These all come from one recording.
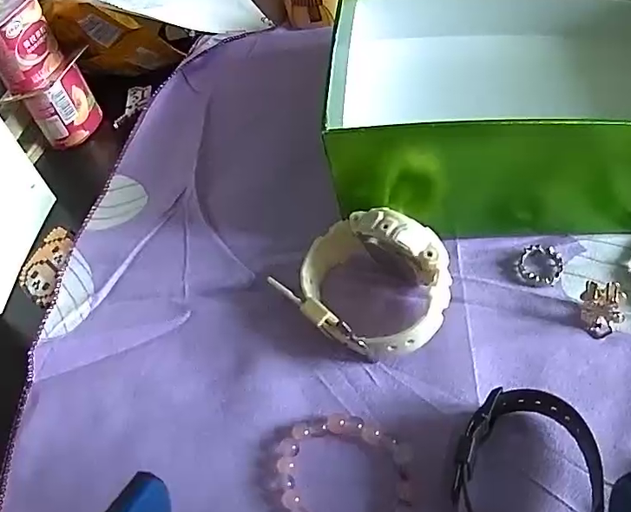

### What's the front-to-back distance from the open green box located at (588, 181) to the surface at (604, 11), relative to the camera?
Approximately 11.6 centimetres.

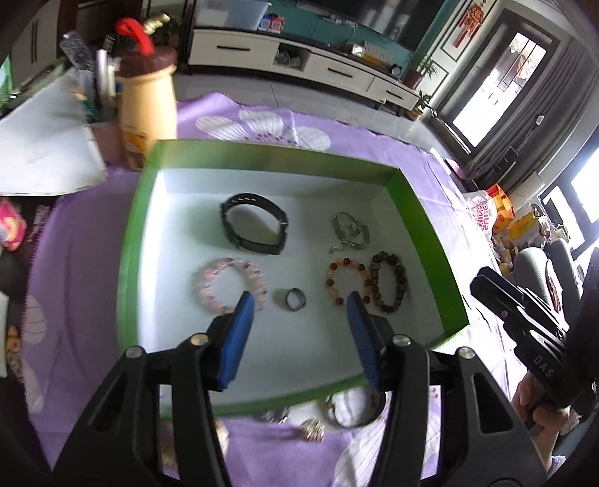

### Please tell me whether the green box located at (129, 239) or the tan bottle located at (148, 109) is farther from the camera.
The tan bottle is further.

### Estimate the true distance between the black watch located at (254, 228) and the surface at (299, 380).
Close to 15.2 centimetres.

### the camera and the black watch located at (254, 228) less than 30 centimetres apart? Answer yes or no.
Yes.

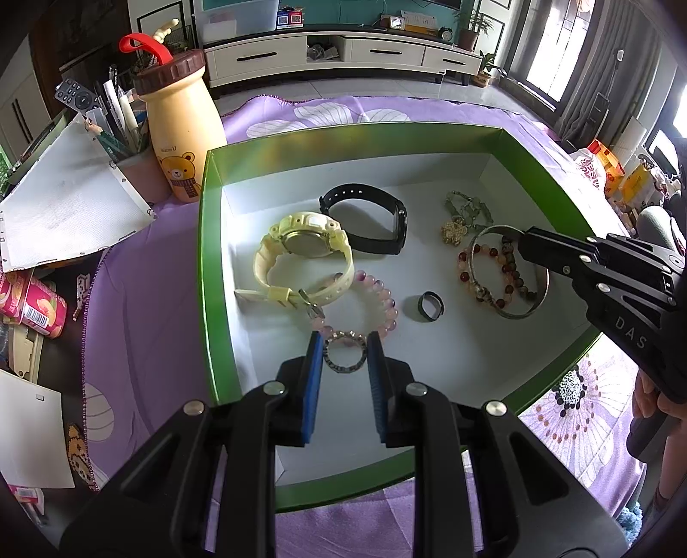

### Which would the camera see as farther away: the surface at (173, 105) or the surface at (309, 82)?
It's the surface at (309, 82).

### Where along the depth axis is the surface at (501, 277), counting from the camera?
The surface at (501, 277) sits about 19.8 centimetres away.

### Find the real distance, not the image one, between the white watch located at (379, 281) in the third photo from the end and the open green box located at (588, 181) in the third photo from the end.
10.7 centimetres or so.

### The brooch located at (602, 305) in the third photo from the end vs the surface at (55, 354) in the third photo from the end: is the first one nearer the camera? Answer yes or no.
Yes.

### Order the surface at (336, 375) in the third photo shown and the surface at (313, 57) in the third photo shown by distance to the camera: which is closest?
The surface at (336, 375) in the third photo shown, it seems.

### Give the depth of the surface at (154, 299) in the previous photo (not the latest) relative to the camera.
Roughly 16.1 centimetres.

